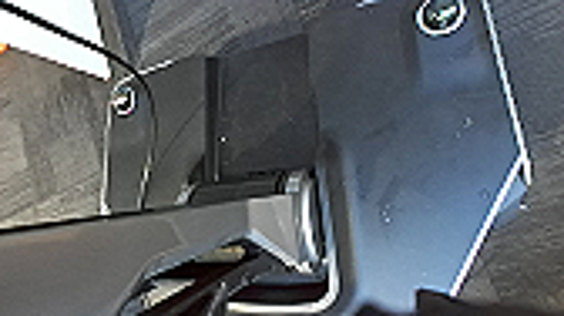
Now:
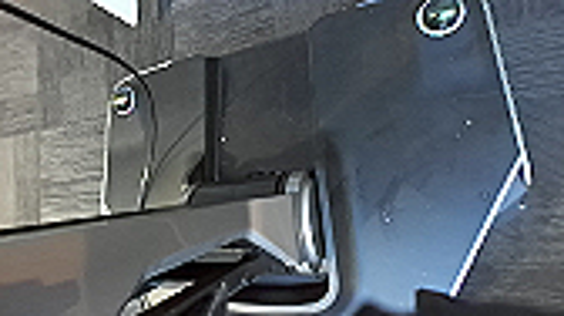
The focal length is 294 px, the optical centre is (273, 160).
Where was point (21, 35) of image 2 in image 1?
[3, 118]
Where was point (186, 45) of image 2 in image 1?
hidden
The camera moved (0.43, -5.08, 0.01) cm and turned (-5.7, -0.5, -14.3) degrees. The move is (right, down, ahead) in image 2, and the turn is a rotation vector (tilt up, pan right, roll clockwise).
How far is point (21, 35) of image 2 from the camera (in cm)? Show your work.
Same point in image 1: (3, 118)
Lens distortion: small
With the camera's turn undone = (3, 118) rotated by (5.7, 0.5, 14.3) degrees = (22, 21)
Parallax in y = 21 - 35 = -14 px
Pixels from centre = 21 - 160 = -139 px
Depth = (focal length * move down - pixels from centre * move ahead) / parallax = (294 * (-5.08) - (-139) * 0.01) / (-14) = (-1493.52 - (-1.39)) / (-14) = -1492.13 / (-14) = 106.6 cm
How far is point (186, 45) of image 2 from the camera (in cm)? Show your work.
Same point in image 1: hidden, so can't triangulate
Depth by eye ≈ 84.2 cm
